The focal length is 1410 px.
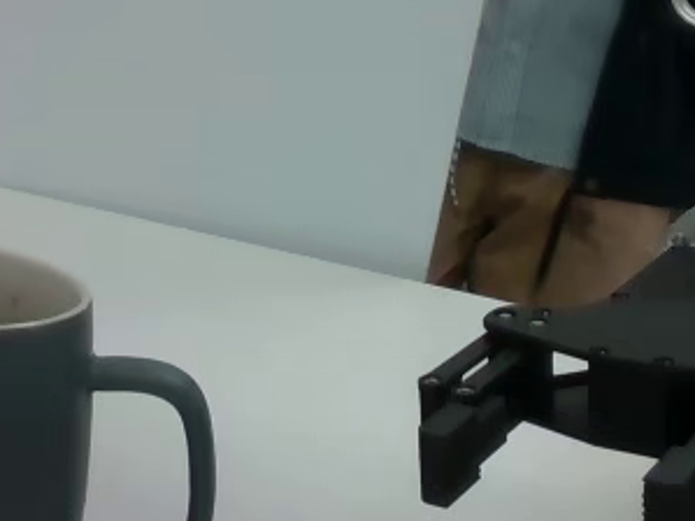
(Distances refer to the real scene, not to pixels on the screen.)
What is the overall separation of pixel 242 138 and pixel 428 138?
114mm

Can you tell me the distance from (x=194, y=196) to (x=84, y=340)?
500mm

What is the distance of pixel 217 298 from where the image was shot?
745mm

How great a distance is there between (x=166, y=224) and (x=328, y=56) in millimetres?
146

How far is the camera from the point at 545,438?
2.083 ft

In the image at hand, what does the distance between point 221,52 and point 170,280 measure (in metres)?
0.171

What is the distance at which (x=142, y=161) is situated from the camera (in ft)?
2.869

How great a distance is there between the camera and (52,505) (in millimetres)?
377

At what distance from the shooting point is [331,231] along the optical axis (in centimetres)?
87.1

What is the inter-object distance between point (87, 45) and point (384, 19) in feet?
0.606

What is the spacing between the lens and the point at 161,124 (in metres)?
0.868

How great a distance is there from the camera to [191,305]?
28.40 inches

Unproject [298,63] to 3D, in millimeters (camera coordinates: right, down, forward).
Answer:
(-29, -119, 851)

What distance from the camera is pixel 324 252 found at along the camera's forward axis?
875 millimetres

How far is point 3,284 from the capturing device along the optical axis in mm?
407

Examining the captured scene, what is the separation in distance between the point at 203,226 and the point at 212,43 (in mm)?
115

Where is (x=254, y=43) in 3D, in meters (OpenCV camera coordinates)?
(-0.056, -0.132, 0.851)

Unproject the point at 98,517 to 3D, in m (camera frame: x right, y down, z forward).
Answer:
(-0.083, 0.086, 0.475)
